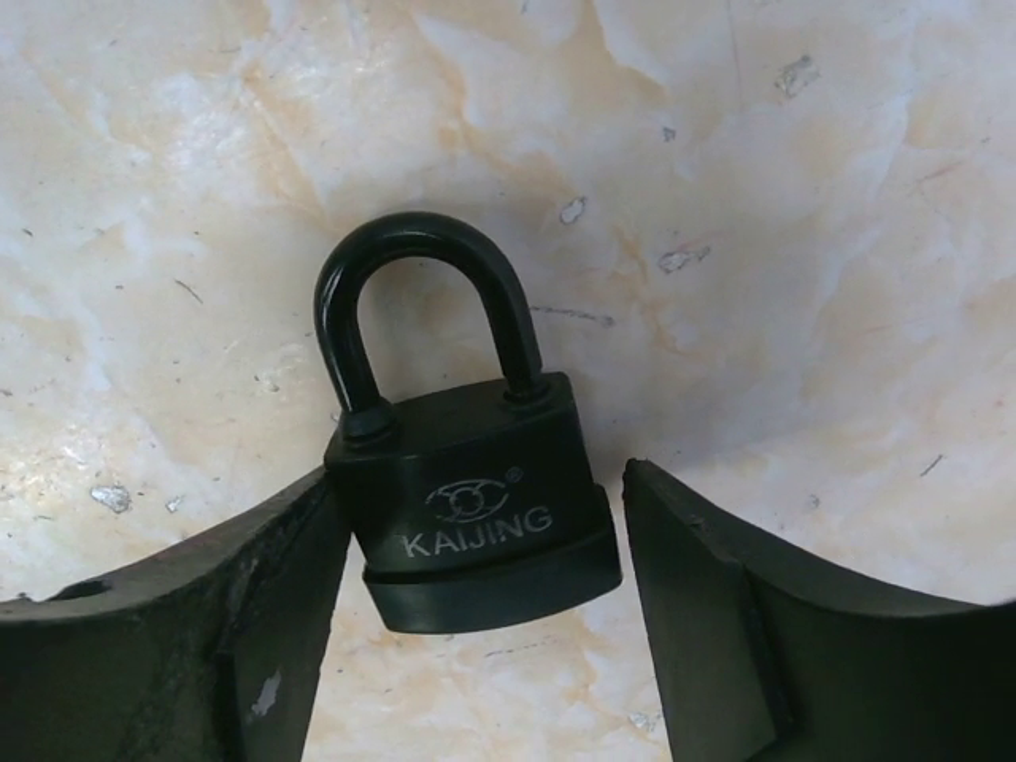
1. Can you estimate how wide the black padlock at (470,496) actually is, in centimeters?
5.1 cm
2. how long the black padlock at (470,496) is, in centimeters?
8.8 cm
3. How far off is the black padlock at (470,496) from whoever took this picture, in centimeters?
12.2 cm
